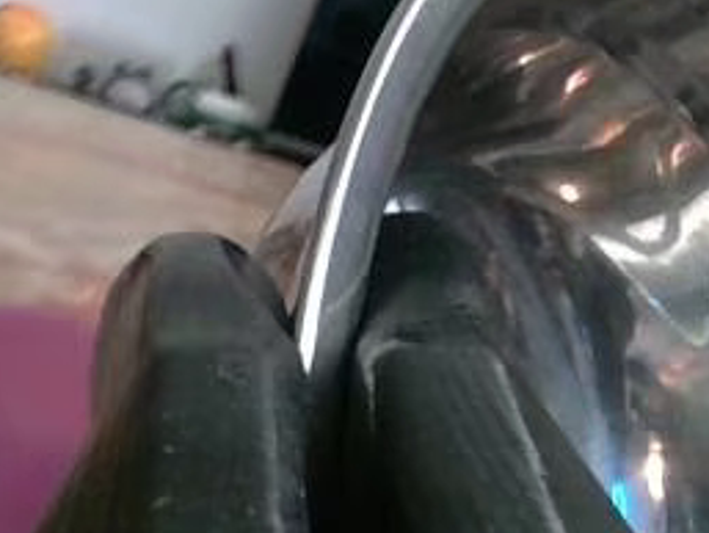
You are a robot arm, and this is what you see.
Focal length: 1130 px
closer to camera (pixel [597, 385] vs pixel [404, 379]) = Pixel [404, 379].
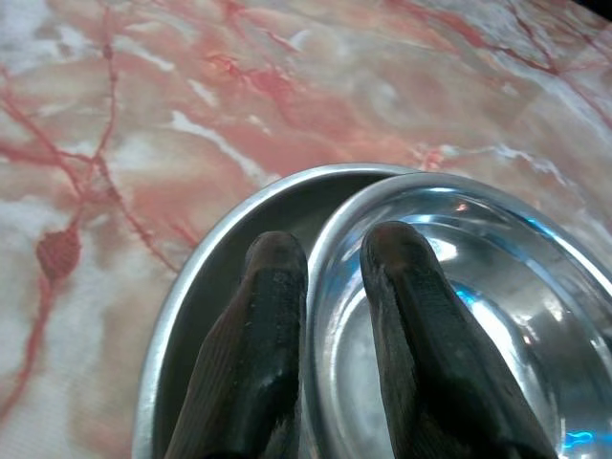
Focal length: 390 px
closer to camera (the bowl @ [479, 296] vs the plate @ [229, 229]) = The plate.
